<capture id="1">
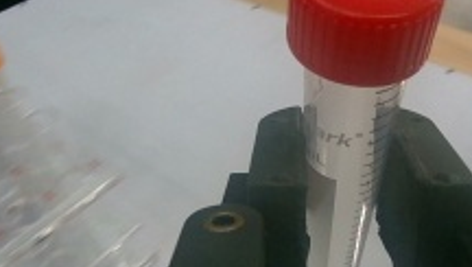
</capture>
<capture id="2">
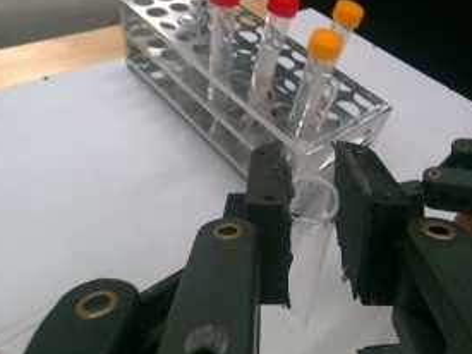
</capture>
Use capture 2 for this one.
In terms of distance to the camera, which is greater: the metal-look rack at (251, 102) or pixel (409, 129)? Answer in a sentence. Of the metal-look rack at (251, 102) and pixel (409, 129), the one farther from the camera is pixel (409, 129).
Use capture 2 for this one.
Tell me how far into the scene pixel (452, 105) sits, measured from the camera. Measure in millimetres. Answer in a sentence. The z-distance from the camera to pixel (452, 105) is 429 millimeters.
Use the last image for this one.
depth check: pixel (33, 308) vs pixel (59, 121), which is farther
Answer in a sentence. Between pixel (33, 308) and pixel (59, 121), the greater distance from the camera belongs to pixel (59, 121).
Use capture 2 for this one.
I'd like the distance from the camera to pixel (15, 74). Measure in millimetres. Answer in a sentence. From the lens, pixel (15, 74) is about 394 millimeters away.
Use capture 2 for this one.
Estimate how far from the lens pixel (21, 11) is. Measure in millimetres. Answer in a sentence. The camera is separated from pixel (21, 11) by 1760 millimeters.
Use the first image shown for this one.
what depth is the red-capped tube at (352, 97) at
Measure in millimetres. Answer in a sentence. The camera is separated from the red-capped tube at (352, 97) by 70 millimeters.
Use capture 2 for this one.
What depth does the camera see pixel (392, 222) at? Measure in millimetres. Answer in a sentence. The camera is separated from pixel (392, 222) by 74 millimeters.
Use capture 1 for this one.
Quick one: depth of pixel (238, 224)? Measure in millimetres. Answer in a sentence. The distance from the camera to pixel (238, 224) is 73 millimeters.
